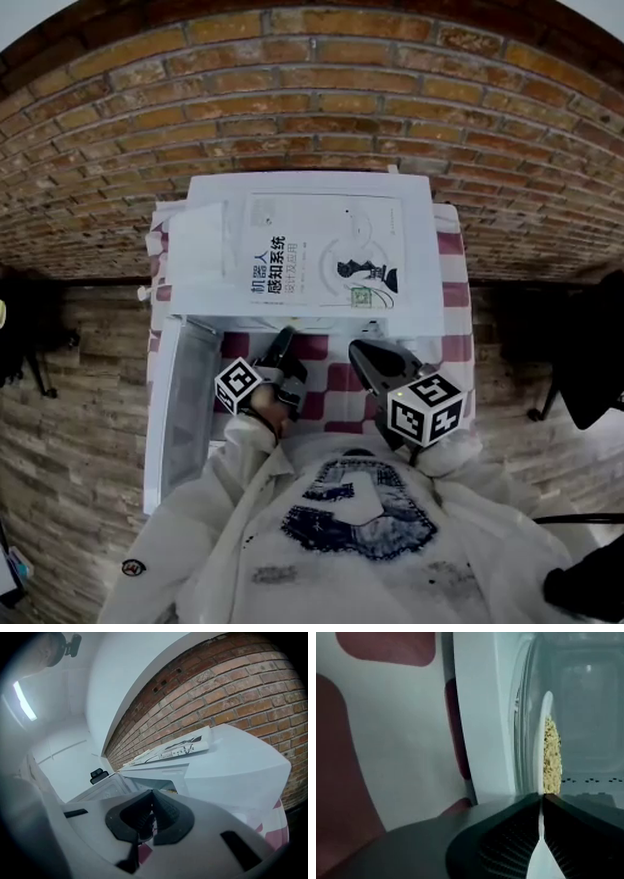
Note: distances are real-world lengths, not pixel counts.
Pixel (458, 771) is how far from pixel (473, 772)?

About 1.2 cm.

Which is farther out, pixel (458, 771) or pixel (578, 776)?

It would be pixel (578, 776).

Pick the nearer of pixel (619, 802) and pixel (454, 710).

It's pixel (454, 710).

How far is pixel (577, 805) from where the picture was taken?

7.6 cm, roughly.

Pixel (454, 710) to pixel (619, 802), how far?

approx 30.9 cm

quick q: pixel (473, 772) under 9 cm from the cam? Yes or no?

no

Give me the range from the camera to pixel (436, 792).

The depth is 10.7 cm.

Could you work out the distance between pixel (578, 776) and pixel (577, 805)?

Estimated: 28.1 cm.

